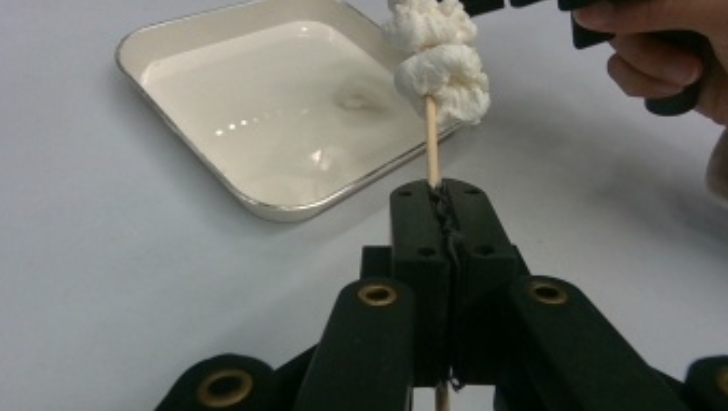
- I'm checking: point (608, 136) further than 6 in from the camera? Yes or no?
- Yes.
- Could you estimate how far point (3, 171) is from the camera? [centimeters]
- Around 21.0 cm.
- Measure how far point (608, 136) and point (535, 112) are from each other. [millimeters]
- Around 52 mm.
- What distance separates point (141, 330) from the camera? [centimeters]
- Around 17.7 cm.
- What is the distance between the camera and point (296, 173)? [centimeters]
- Around 23.6 cm.
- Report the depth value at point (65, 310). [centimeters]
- Around 17.7 cm.
